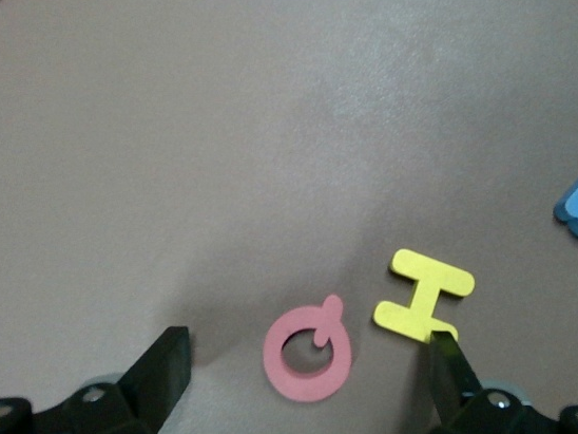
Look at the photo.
> How far up or down in the gripper frame must the TCP shift to be aligned with the yellow h-like letter located at column 424, row 296 (centimetres)?
2.7 up
> What is the Euclidean distance from the gripper fingertips to the pink q-like letter located at column 306, row 350 (centimetres)?
1.2
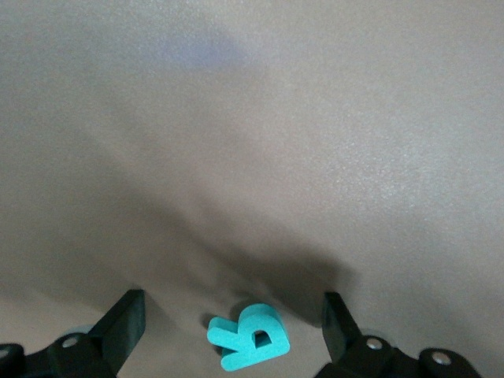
> What is the Euclidean distance from the gripper fingertips to the teal letter (centimetres)?
2.8
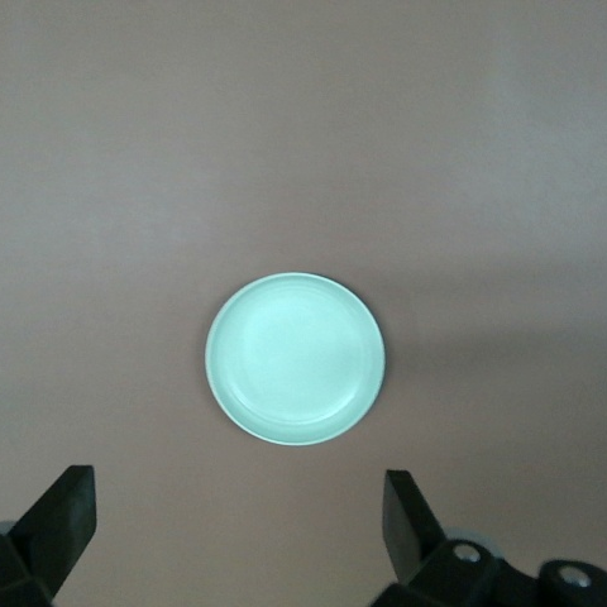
> What is the Euclidean distance from the gripper fingertips to the mint green plate located at column 296, row 361 (centimetres)?
41.1
